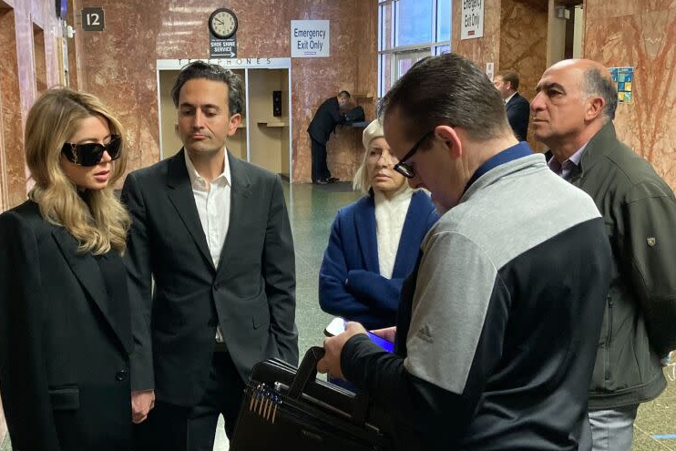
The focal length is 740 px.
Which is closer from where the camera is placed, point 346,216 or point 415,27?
point 346,216

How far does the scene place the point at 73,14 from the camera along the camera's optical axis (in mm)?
12317

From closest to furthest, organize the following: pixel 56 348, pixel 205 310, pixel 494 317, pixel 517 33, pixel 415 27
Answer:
pixel 494 317, pixel 56 348, pixel 205 310, pixel 517 33, pixel 415 27

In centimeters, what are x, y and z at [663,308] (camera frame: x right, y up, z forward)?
(90, -23, 206)

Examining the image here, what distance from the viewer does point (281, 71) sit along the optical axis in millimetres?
14403

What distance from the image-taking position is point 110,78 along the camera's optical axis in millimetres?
13513

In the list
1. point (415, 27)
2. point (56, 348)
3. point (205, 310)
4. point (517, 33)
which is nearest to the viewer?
point (56, 348)

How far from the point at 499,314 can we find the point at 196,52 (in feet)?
43.8

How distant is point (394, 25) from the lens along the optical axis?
42.1 feet

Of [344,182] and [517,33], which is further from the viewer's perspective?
[344,182]

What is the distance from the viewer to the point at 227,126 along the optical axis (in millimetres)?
2378

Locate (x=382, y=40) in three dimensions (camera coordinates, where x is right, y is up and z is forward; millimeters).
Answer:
(798, 3344, 13388)

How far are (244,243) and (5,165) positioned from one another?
2508mm

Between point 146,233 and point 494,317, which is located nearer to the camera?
point 494,317

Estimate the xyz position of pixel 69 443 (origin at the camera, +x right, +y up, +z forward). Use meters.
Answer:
(-0.70, -0.57, 1.92)

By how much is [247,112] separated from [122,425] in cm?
1300

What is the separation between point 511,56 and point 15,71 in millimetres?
5260

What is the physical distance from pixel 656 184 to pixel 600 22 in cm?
461

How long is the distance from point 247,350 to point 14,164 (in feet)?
13.8

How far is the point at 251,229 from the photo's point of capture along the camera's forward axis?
7.74ft

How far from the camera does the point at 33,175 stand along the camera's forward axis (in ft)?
6.61

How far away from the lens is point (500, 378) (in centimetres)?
129

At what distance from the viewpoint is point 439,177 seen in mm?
1377
